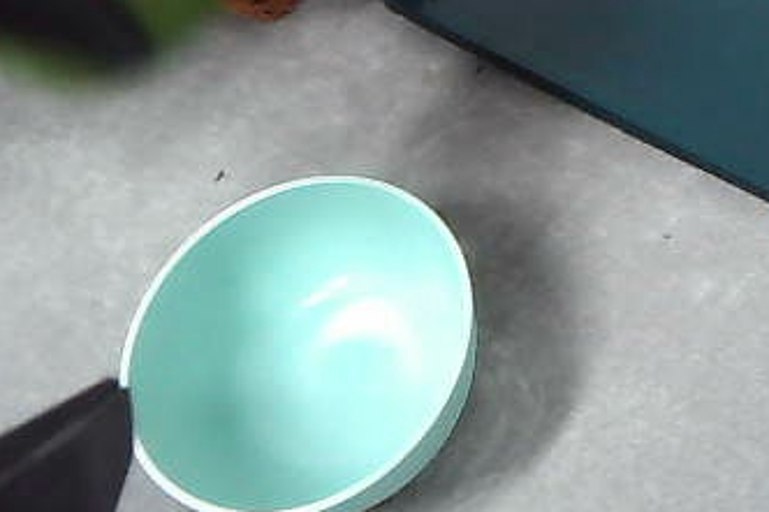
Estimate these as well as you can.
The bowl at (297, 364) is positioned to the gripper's left.
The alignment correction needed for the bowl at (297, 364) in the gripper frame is 8.1 centimeters to the left and 14.1 centimeters down.
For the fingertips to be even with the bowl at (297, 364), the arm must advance 23.2 centimeters.
